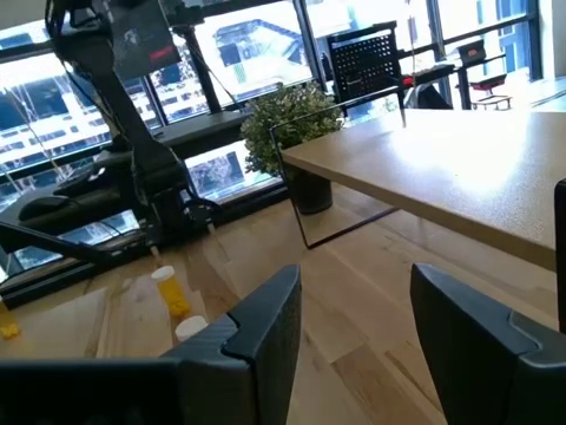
Point 547,28 appears at a camera distance of 330 centimeters.
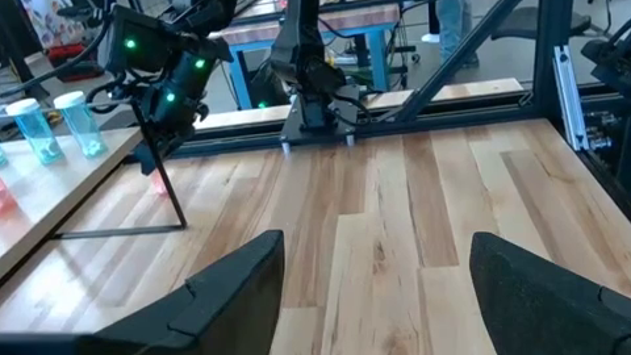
Point 262,134 appears at a camera distance of 75 centimeters.
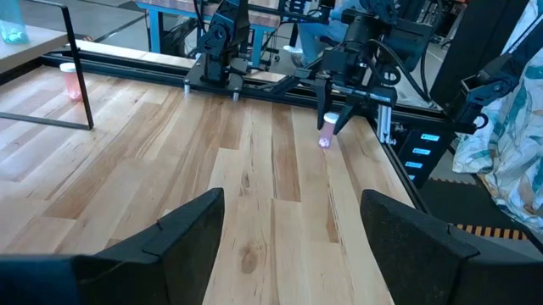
Point 219,268 appears at a camera distance of 29 centimeters.
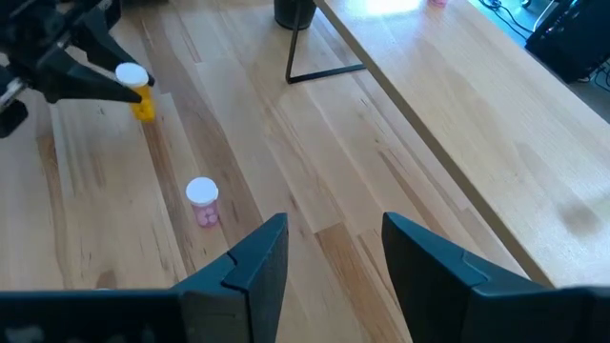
Point 7,100 appears at a camera distance of 23 centimeters.
